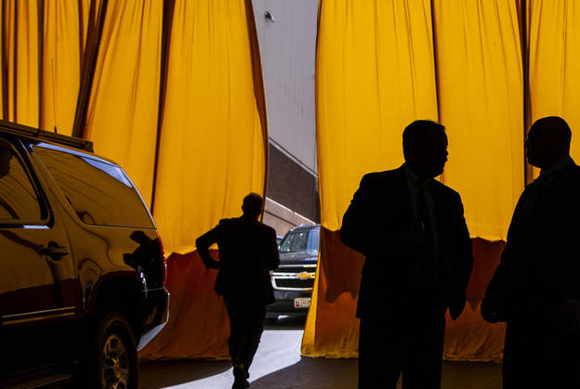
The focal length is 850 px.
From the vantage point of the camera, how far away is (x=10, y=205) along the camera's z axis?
5164mm

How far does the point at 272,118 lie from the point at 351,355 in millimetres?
20174

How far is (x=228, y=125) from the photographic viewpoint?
10.5m

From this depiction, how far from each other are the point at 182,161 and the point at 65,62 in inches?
78.5

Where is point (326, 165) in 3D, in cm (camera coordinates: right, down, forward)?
(45, -35, 1033)

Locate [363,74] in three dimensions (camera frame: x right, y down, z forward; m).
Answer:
(0.90, -1.46, 10.39)

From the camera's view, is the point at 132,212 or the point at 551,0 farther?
the point at 551,0

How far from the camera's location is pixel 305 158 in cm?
3711

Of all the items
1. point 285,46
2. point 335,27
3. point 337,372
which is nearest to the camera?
point 337,372

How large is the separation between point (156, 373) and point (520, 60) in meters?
5.61

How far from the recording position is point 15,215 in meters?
5.15

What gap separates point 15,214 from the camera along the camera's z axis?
5157mm

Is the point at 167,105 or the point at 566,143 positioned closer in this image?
the point at 566,143

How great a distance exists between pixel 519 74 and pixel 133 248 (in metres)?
5.65

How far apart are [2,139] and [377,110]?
570cm

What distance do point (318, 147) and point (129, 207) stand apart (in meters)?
4.01

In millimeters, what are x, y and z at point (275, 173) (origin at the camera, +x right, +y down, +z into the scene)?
(-515, -766, 30749)

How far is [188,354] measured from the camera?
10.1 meters

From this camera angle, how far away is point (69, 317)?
5.53m

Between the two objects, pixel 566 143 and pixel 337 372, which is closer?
pixel 566 143

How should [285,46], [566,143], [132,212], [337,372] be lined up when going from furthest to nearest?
[285,46], [337,372], [132,212], [566,143]

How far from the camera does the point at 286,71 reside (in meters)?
32.4

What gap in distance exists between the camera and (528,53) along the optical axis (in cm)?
1028
